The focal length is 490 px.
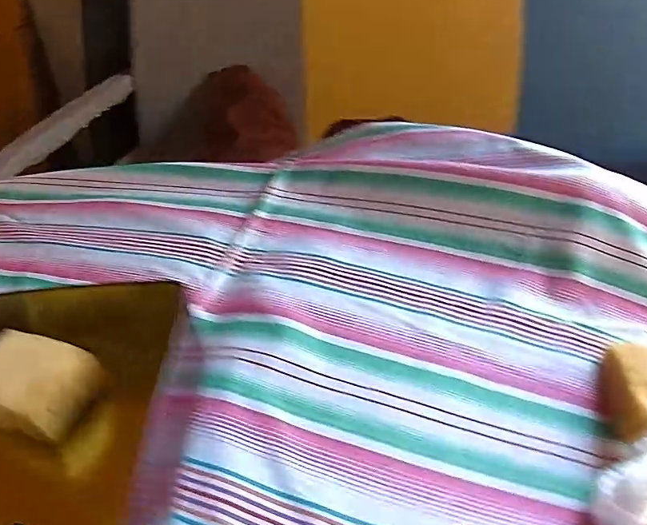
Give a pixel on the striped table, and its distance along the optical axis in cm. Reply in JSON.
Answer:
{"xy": [365, 308], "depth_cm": 32.7}

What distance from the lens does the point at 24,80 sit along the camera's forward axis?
1205 millimetres

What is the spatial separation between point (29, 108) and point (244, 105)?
836mm

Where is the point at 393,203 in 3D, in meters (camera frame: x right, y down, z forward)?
(0.059, -0.051, 0.411)

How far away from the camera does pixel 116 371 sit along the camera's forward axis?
0.283 m

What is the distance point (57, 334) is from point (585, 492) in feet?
1.117

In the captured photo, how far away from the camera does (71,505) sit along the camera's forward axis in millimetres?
209

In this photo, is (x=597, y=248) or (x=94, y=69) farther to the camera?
(x=94, y=69)

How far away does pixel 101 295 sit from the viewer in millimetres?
273

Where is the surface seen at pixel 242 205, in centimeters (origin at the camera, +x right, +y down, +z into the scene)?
(-6.9, -5.1, 43.0)

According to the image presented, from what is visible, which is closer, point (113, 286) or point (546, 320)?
point (113, 286)

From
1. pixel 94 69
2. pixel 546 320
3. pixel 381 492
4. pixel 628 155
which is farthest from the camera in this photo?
pixel 94 69

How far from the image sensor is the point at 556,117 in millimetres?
788

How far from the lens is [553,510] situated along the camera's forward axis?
215mm

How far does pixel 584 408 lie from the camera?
0.872ft

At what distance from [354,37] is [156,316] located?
0.735 metres

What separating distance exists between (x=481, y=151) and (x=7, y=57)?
4.373 feet

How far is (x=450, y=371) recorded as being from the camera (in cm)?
28.7
